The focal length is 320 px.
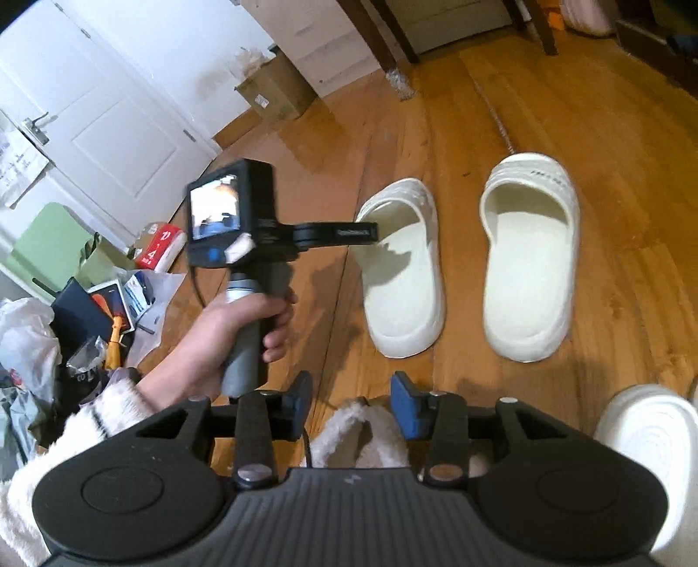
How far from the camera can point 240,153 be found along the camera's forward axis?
4.555 ft

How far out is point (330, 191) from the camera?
0.63 meters

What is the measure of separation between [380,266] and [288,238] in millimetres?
143

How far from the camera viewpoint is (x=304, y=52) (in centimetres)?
101.5

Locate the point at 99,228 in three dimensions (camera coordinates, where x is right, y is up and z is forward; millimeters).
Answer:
(-1144, 332, 1136)

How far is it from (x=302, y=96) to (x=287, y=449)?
52.54 inches

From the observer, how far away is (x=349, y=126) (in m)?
0.81

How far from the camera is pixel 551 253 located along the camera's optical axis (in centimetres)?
26.4

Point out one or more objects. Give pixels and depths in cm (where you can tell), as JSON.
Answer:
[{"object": "fluffy slipper", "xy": [358, 436]}, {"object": "white paneled door", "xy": [109, 130], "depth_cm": 114.8}, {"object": "wooden plank floor", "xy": [611, 305], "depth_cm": 22.7}, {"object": "fuzzy white sleeve", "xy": [87, 436]}, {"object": "cardboard box", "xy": [274, 91], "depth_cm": 109.7}, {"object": "white clog", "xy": [645, 436]}]

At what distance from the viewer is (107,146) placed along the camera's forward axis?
1150mm

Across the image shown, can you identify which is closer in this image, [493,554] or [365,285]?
[493,554]

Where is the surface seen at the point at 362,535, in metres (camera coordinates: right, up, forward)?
(0.002, -0.037, 0.041)

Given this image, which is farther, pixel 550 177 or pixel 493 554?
pixel 550 177

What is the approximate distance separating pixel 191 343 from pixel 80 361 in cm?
88.0

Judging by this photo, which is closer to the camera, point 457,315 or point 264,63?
point 457,315

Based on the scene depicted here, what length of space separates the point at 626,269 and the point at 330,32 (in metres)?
1.27

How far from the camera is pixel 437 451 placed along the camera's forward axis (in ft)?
0.21

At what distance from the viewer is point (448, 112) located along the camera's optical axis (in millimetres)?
575
